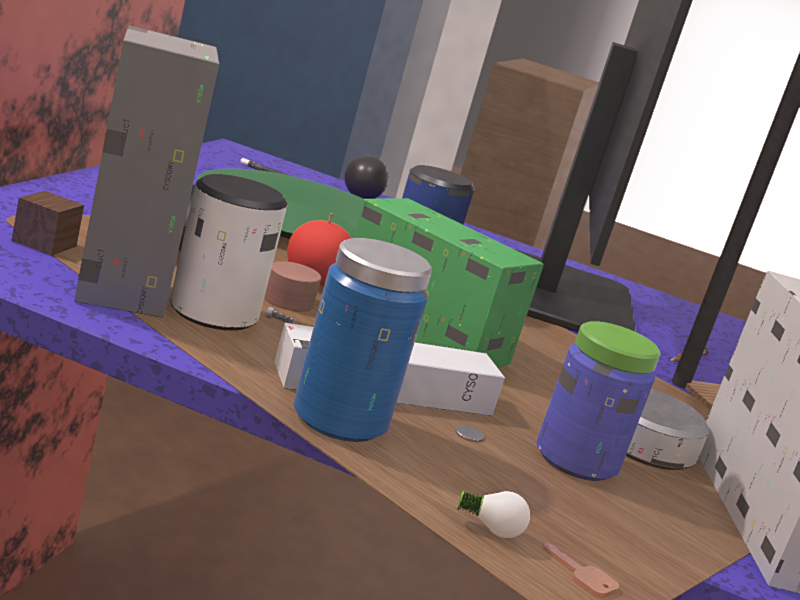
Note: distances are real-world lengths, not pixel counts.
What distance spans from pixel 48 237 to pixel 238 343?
200 mm

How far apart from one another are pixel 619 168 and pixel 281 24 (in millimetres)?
1482

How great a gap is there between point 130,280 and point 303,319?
162mm

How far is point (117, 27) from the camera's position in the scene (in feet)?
4.460

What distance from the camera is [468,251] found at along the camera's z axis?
925 mm

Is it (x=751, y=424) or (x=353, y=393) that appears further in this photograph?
(x=751, y=424)

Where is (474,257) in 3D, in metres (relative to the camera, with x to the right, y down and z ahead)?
(0.063, -0.036, 0.921)

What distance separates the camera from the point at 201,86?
808mm

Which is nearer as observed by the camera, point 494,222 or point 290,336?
point 290,336

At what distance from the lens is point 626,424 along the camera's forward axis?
0.787m

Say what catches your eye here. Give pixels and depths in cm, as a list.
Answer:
- box (462,278): 93.1 cm

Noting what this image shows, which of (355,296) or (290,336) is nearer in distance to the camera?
(355,296)

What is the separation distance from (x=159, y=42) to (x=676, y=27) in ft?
1.294

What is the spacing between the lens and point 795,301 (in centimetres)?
79.8

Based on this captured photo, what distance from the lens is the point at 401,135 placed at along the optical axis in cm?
264.9

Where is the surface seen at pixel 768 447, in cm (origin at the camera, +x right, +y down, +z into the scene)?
(26.2, 10.5, 77.9)

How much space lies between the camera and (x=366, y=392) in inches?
29.08

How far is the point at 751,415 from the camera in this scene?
2.694ft
